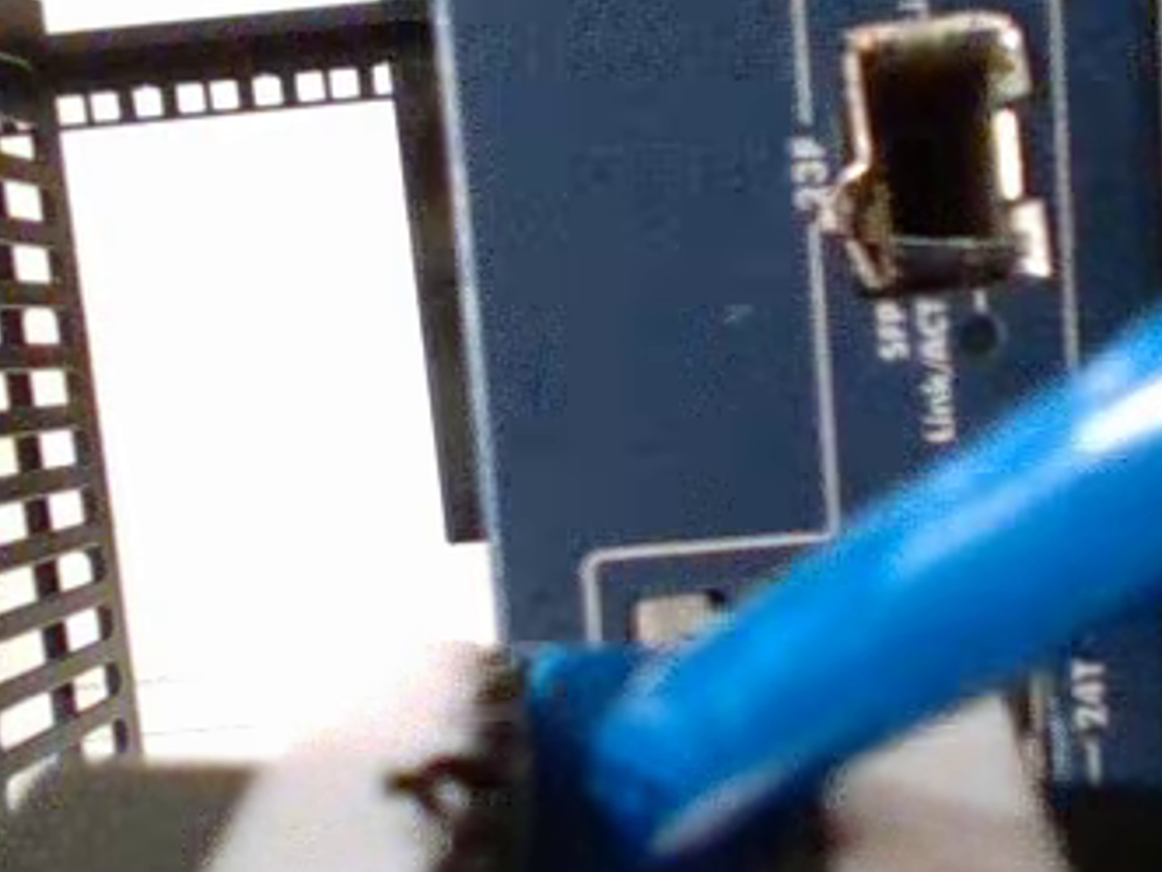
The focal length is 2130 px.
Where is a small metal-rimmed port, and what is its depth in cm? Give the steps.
Pixel: (932, 208)
Edge pixels: (916, 21), (946, 289)
Size in the image = sqrt((946 - 916)^2 + (289 - 21)^2) = 270 px
True size: about 1.6 cm
Distance from the camera = focal length * true size / size in the image = 2130 * 1.6 / 270 = 12.6 cm
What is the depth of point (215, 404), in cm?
208.8
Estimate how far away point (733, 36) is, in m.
0.130
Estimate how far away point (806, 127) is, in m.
0.131
